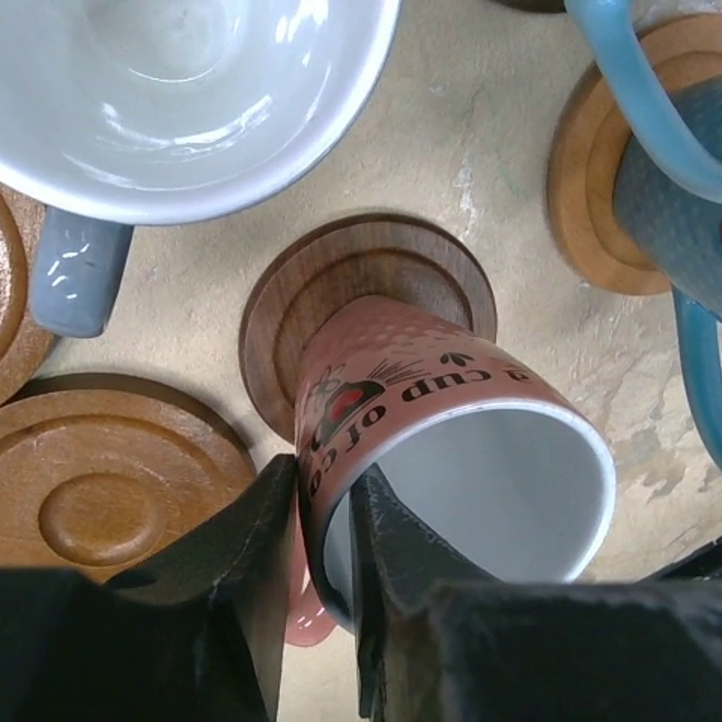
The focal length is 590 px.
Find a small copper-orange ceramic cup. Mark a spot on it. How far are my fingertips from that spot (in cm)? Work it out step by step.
Where the fingertips would meet: at (324, 464), depth ≈ 14.8 cm
Small copper-orange ceramic cup: at (491, 458), depth ≈ 16.4 cm
Ahead = object depth - fingertip depth = 16.4 - 14.8 = 1.6 cm
Right of the fingertips ≈ 4.6 cm
Down from the fingertips ≈ 0.1 cm
Distance = √(ahead² + right² + down²) = √(1.6² + 4.6² + 0.1²) = 4.9 cm
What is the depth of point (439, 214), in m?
0.190
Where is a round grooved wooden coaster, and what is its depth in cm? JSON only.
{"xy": [695, 48], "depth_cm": 18.0}
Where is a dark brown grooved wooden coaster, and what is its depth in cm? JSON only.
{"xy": [403, 259], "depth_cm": 18.7}
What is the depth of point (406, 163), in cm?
18.0
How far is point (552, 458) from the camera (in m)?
0.139
